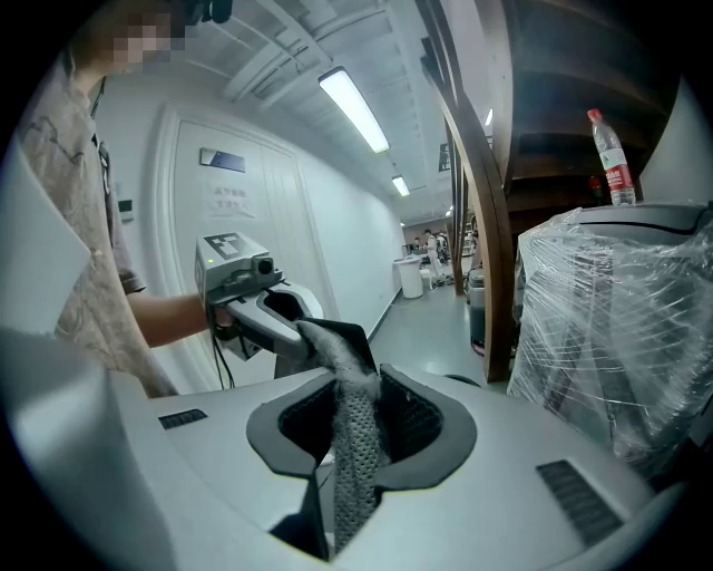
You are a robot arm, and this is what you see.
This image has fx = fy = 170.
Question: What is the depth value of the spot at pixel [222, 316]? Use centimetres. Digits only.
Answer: 14.5

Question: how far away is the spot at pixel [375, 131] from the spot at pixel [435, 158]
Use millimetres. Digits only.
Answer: 1938

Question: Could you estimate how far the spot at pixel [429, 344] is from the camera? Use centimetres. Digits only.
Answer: 173.2

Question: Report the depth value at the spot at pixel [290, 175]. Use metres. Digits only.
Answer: 1.153

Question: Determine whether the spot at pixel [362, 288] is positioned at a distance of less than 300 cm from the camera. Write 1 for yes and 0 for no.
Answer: 1

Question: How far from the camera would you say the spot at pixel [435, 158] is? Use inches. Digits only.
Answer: 101.2

